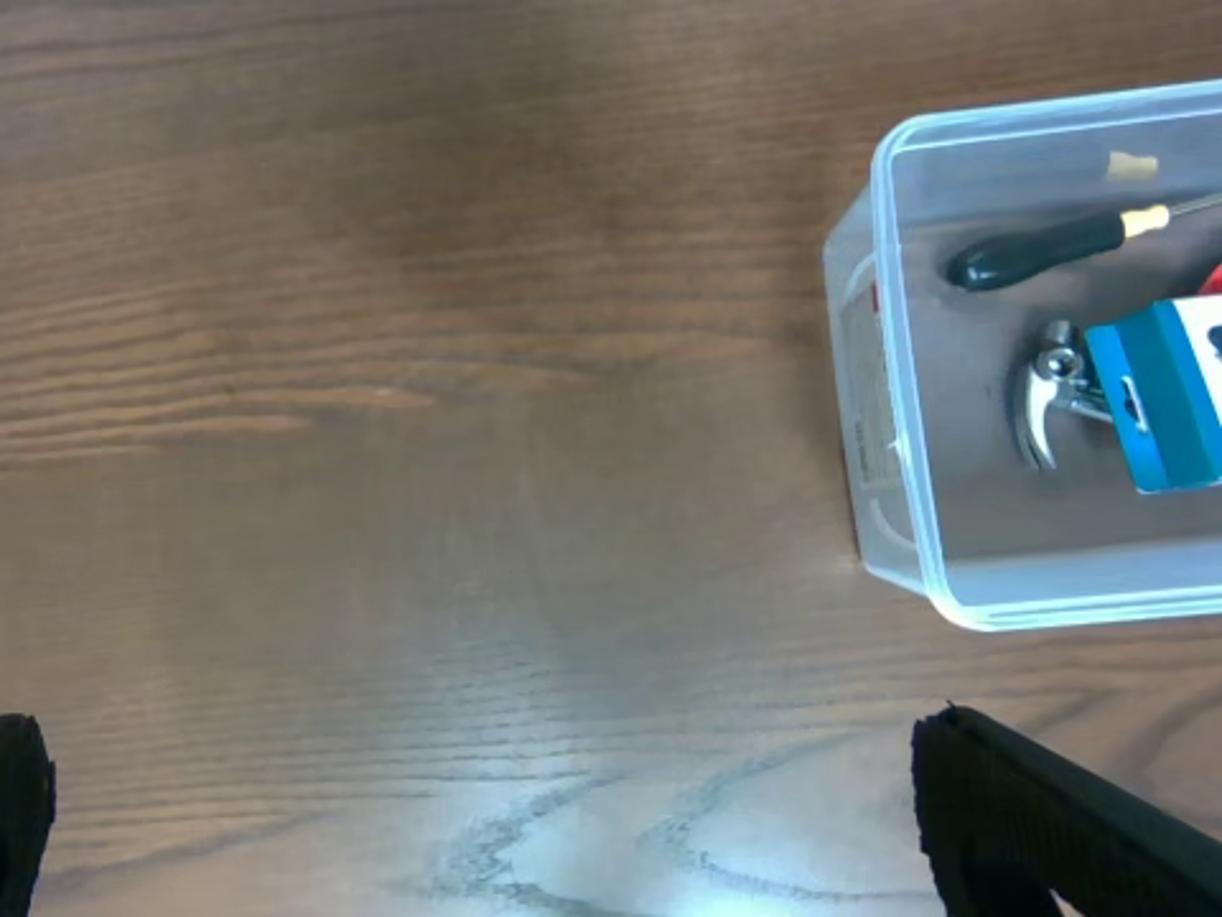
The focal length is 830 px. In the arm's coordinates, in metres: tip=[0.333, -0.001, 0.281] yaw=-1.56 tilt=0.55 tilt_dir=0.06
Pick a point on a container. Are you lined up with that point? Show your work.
Container: pixel (1032, 548)
Going straight down, the gripper lands at: (530, 592)
Error right in the picture ≈ 0.233 m
Error up in the picture ≈ 0.023 m
Picture right, in the arm's axes = (cos(yaw), sin(yaw)) = (cos(-1.56), sin(-1.56)) = (0.011, -1.000)
Picture up, in the arm's axes = (-sin(yaw), cos(yaw)) = (1.000, 0.011)
Move = error right · picture right + error up · picture up = 0.233 · (0.011, -1.000) + 0.023 · (1.000, 0.011) = (0.026, -0.233) m
New position = tip + move = (0.333, -0.001) + (0.026, -0.233) = (0.359, -0.234) m
Distance to move = √(0.026² + (-0.233)²) = 0.234 m
Lined up (within 0.02 m)? 0.234 ≥ 0.02, so no
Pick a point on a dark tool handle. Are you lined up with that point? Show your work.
Dark tool handle: pixel (999, 263)
Going straight down, the gripper lands at: (530, 592)
Error right in the picture ≈ 0.210 m
Error up in the picture ≈ 0.152 m
Picture right, in the arm's axes = (cos(yaw), sin(yaw)) = (cos(-1.56), sin(-1.56)) = (0.011, -1.000)
Picture up, in the arm's axes = (-sin(yaw), cos(yaw)) = (1.000, 0.011)
Move = error right · picture right + error up · picture up = 0.210 · (0.011, -1.000) + 0.152 · (1.000, 0.011) = (0.154, -0.208) m
New position = tip + move = (0.333, -0.001) + (0.154, -0.208) = (0.487, -0.209) m
Distance to move = √(0.154² + (-0.208)²) = 0.259 m
Lined up (within 0.02 m)? 0.259 ≥ 0.02, so no
